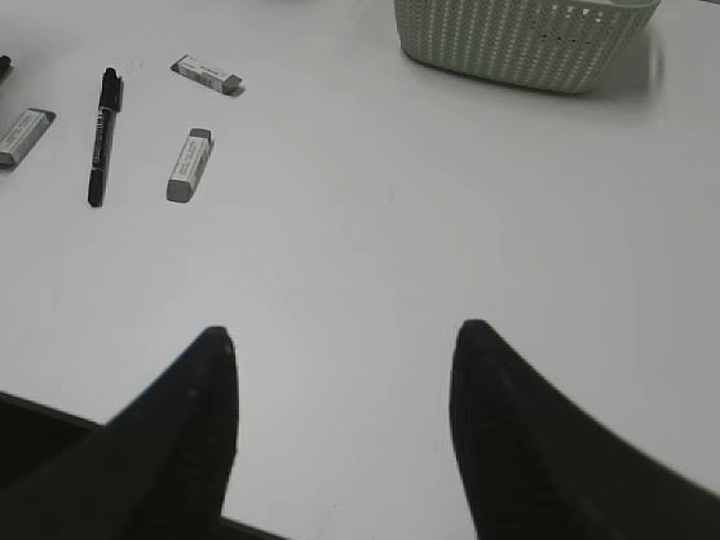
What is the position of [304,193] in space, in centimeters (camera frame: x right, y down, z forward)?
(-3.8, -5.3, 43.6)

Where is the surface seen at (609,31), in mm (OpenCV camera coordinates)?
(179, -171, 453)

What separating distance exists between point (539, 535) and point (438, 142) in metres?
0.415

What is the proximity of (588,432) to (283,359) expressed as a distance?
290 millimetres

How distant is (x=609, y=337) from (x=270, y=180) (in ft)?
0.793

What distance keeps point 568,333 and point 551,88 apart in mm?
224

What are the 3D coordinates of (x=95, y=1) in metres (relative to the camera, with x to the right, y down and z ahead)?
(-0.234, -0.237, 0.552)

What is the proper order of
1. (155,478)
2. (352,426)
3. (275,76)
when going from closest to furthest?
1. (155,478)
2. (352,426)
3. (275,76)

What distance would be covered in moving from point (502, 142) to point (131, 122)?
278 millimetres

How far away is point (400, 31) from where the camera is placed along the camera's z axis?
51.9cm

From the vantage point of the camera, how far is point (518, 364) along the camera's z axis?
0.101 meters

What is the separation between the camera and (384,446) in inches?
13.25

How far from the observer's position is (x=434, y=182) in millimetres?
447

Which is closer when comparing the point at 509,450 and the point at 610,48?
the point at 509,450

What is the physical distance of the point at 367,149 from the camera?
1.522 ft

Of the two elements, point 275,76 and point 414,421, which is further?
point 275,76

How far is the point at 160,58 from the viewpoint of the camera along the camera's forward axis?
513 mm

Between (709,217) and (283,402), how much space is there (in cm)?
31.3

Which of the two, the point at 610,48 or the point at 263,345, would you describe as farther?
the point at 610,48

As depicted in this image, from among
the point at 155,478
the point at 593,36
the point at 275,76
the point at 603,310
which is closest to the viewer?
the point at 155,478

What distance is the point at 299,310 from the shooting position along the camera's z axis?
381 mm

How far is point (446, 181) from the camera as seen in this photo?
1.470ft

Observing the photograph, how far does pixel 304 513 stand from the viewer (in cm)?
31.7
